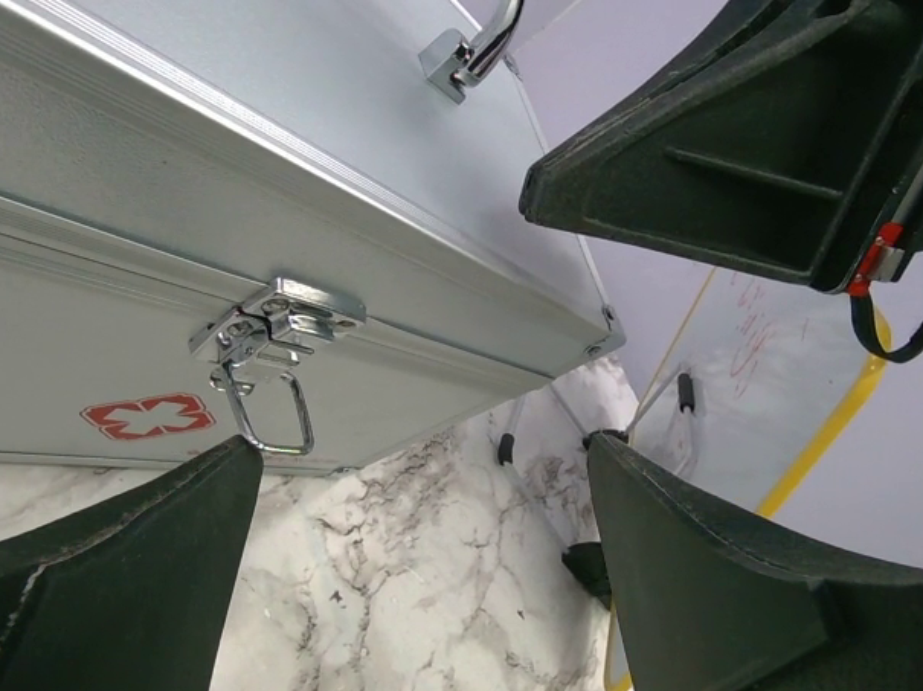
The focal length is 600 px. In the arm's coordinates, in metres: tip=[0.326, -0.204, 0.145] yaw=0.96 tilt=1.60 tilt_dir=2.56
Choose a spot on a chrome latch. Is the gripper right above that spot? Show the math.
Chrome latch: at (290, 319)
Spot straight below the gripper: (154, 588)
Offset right in the picture ≈ -0.039 m (measured parallel to the ground, though from here the point appears right of the landing spot)
Offset up in the picture ≈ 0.021 m
Picture right, in the arm's axes = (cos(yaw), sin(yaw)) = (cos(0.96), sin(0.96)) = (0.574, 0.819)
Picture up, in the arm's axes = (-sin(yaw), cos(yaw)) = (-0.819, 0.574)
Move = offset right * picture right + offset up * picture up = -0.039 * (0.574, 0.819) + 0.021 * (-0.819, 0.574) = (-0.040, -0.020) m
New position = tip + move = (0.326, -0.204) + (-0.040, -0.020) = (0.286, -0.224) m
Length of the move = sqrt((-0.040)^2 + (-0.020)^2) = 0.045 m
Lined up (within 0.02 m)? 0.045 >= 0.02, so no
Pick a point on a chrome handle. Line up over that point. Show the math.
Chrome handle: at (456, 61)
Spot straight below the gripper: (154, 588)
Offset right in the picture ≈ -0.031 m (measured parallel to the ground, though from here the point appears right of the landing spot)
Offset up in the picture ≈ 0.115 m
Picture right, in the arm's axes = (cos(yaw), sin(yaw)) = (cos(0.96), sin(0.96)) = (0.574, 0.819)
Picture up, in the arm's axes = (-sin(yaw), cos(yaw)) = (-0.819, 0.574)
Move = offset right * picture right + offset up * picture up = -0.031 * (0.574, 0.819) + 0.115 * (-0.819, 0.574) = (-0.112, 0.041) m
New position = tip + move = (0.326, -0.204) + (-0.112, 0.041) = (0.214, -0.163) m
Length of the move = sqrt((-0.112)^2 + 0.041^2) = 0.119 m
Lined up before the move (within 0.02 m)? 0.119 >= 0.02, so no
